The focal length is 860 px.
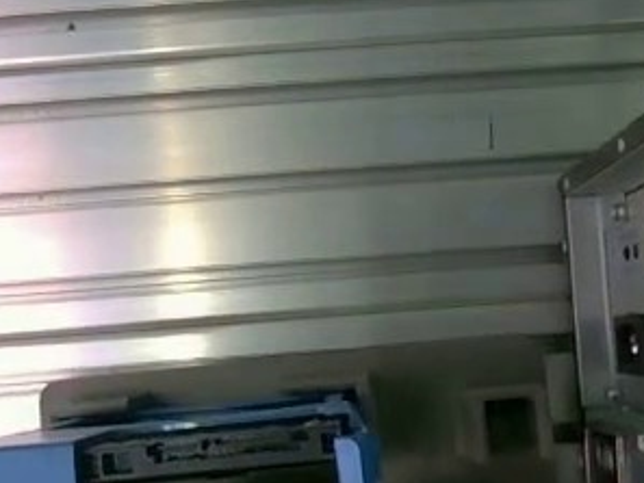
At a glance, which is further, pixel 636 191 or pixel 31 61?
pixel 31 61

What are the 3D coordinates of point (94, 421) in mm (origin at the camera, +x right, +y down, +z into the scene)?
(-90, 72, 342)

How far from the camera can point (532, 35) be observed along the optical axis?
0.393 m

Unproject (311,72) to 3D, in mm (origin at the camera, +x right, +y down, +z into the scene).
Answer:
(-4, -75, 393)

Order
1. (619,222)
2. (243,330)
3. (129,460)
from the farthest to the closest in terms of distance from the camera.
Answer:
1. (243,330)
2. (619,222)
3. (129,460)

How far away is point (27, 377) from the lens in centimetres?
37.9

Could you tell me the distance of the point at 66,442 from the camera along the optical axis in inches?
8.54

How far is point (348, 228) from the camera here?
1.259 feet

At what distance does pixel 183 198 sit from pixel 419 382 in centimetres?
13.2

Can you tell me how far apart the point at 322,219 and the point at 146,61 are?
4.18 inches

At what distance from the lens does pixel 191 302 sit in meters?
0.381

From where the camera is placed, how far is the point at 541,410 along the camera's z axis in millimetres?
328

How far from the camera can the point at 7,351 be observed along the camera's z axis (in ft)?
1.248

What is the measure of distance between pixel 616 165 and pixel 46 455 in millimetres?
213

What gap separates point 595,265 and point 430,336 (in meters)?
0.077

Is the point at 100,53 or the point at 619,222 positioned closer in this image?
the point at 619,222

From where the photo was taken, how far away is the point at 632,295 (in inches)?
13.12

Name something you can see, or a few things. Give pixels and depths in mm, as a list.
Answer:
- disk [157, 471]: 219 mm
